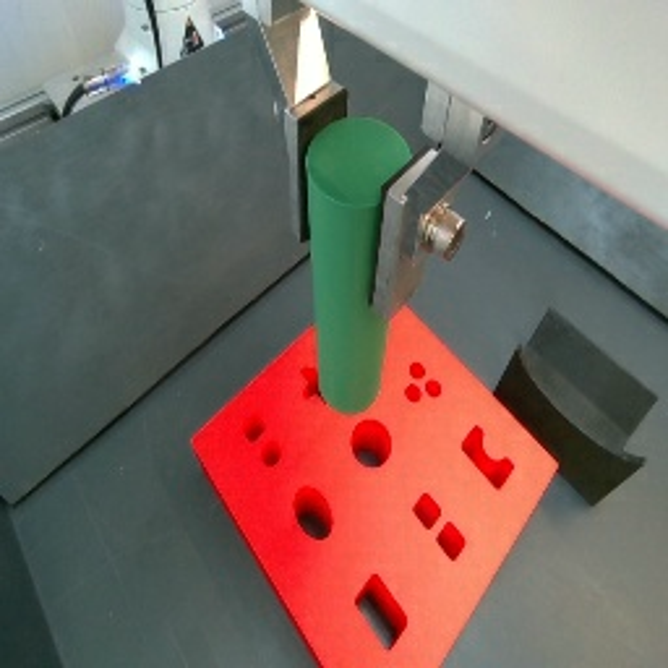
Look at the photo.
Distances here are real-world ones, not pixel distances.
Based on this photo, what's the distance between point x=507, y=322 and point x=170, y=136?
Approximately 40.8 cm

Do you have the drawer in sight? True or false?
False

Which object, point x=494, y=202 or the cylindrical plastic peg at x=356, y=262, has more distance to the camera?
Point x=494, y=202

is point x=580, y=330 further away than 100 cm from cam
True or false?
False

